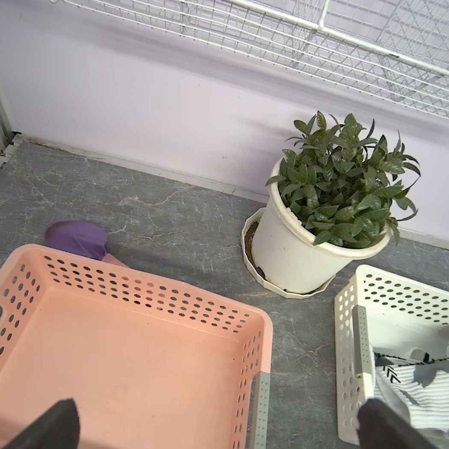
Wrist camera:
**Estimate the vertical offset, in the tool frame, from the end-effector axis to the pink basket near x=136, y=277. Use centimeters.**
For the arm to point straight at the pink basket near x=136, y=277, its up/down shift in the gripper frame is 8.7 cm down.

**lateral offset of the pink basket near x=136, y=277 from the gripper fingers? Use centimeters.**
The lateral shift required before the jaws line up with the pink basket near x=136, y=277 is 8.8 cm to the left.

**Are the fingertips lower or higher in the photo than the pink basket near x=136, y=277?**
The fingertips are lower in the photo.

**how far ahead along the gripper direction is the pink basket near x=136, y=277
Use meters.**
Measured along the approach axis, the fingertips are short of the pink basket near x=136, y=277 by 0.225 m.

